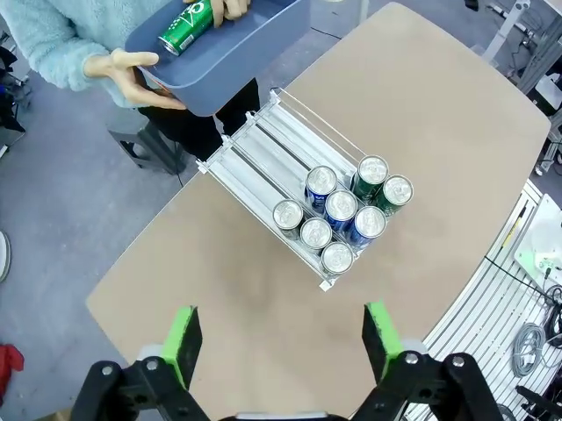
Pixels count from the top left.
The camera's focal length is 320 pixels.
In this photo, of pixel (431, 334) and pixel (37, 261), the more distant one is pixel (37, 261).
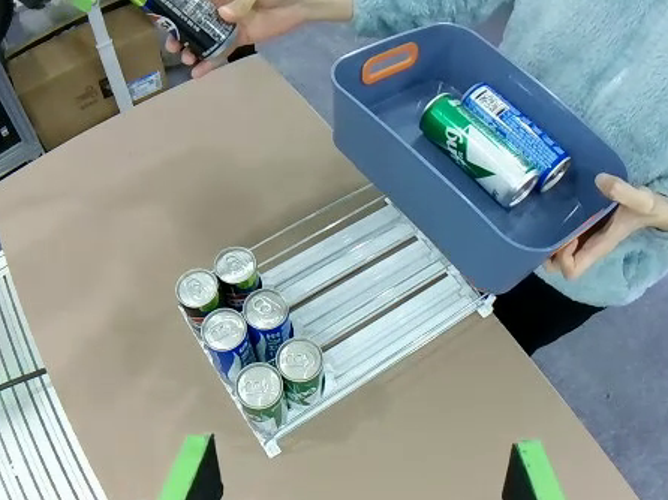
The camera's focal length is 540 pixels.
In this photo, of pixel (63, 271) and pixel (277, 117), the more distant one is pixel (277, 117).
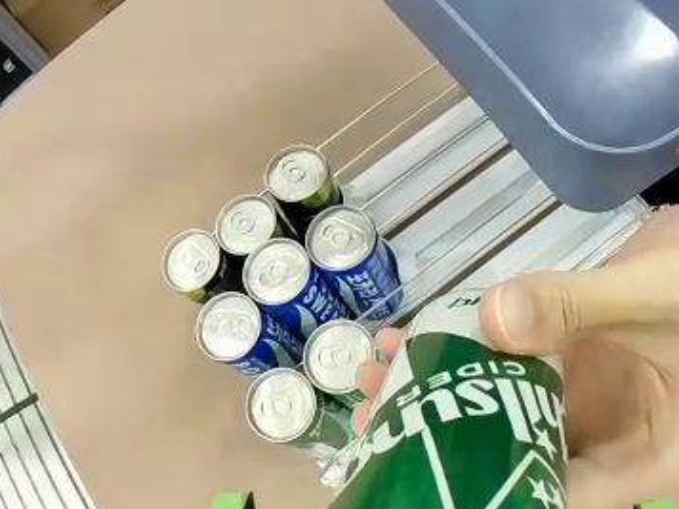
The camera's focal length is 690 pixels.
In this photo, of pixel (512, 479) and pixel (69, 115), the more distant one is pixel (69, 115).
